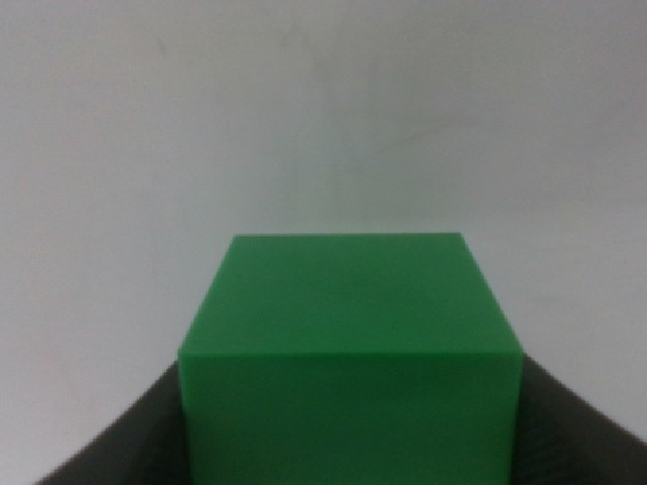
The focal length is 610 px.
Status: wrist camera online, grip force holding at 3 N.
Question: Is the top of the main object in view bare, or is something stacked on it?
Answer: Its top is bare, with nothing stacked on it.

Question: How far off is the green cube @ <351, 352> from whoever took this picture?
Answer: It's about 9.5 cm away.

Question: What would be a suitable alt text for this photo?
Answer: A plain green block in front of a pale grey-white surface, with dark shapes at the lower corners.

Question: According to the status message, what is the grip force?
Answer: 3 N

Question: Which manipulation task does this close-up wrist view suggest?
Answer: Picking up a block

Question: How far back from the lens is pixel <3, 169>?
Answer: It's about 16.2 cm away.

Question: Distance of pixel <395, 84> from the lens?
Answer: 15.6 cm from the camera.

